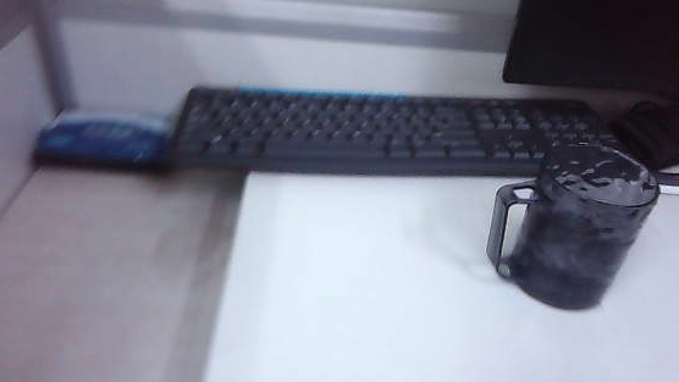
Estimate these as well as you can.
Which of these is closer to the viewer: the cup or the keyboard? The cup sits closer.
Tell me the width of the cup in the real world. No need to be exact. Maybe 9 cm.
